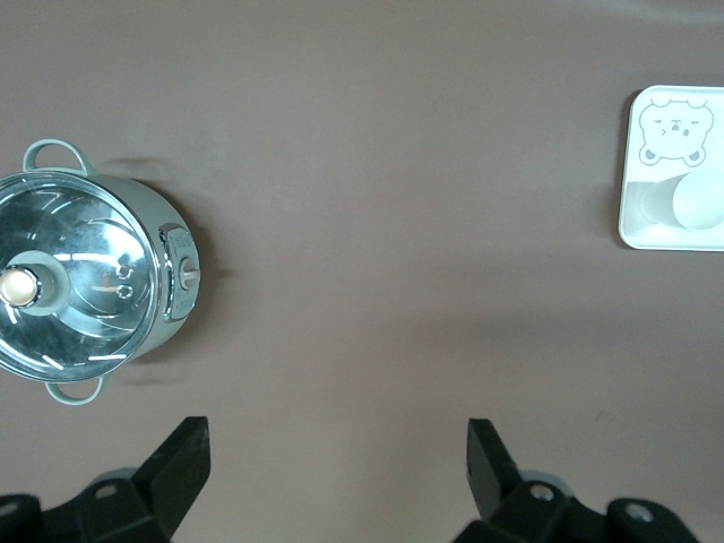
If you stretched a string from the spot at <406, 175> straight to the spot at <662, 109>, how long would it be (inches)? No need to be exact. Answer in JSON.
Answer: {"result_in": 14}
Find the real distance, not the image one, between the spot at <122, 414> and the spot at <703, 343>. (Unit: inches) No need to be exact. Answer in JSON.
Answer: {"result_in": 34}
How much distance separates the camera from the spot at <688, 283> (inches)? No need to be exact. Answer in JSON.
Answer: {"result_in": 25}
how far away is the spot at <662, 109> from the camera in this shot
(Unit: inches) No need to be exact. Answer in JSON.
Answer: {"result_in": 24}
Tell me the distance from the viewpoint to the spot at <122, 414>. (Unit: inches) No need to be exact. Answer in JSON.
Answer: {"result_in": 26}
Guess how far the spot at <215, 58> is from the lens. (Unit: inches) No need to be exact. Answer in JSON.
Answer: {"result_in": 23}
